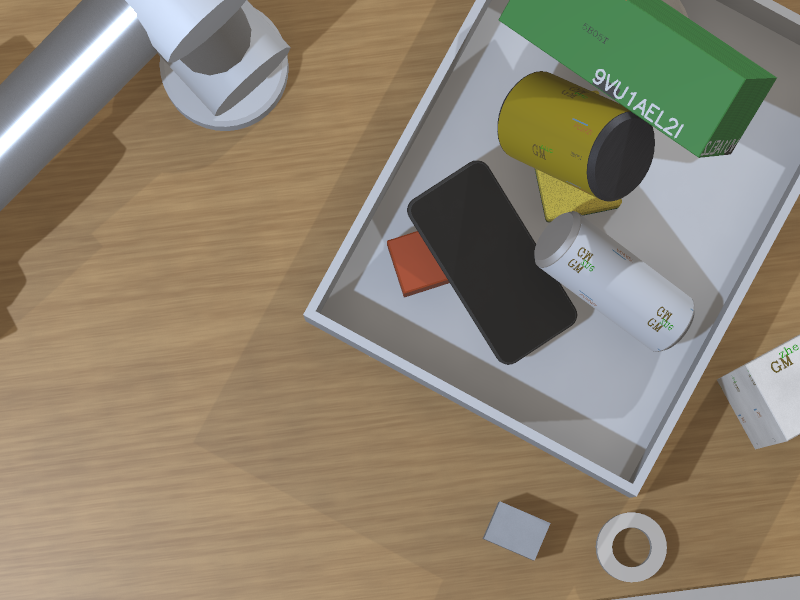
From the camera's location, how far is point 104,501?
8.466ft

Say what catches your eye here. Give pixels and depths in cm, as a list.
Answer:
- block (516, 531): 253.4 cm
- can (575, 136): 246.0 cm

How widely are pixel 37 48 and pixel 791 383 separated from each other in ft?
2.073

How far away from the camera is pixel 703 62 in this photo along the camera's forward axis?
7.970 feet

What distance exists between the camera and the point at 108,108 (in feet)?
8.546

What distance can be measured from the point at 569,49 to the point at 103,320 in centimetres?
44.5

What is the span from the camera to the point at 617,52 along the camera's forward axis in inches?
96.83

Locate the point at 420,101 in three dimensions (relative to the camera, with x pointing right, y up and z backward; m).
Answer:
(0.016, 0.158, -2.530)

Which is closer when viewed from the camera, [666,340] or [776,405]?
[776,405]

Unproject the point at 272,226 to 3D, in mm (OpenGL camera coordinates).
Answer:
(-104, 60, -2598)

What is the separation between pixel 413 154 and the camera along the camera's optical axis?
2.599 metres

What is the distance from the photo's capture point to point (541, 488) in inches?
101.65

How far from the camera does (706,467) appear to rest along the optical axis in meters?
2.583

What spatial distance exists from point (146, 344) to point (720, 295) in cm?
47.0

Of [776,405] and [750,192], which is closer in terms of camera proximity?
[776,405]

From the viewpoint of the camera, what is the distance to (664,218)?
8.516 ft

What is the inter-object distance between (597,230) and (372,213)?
0.187 meters
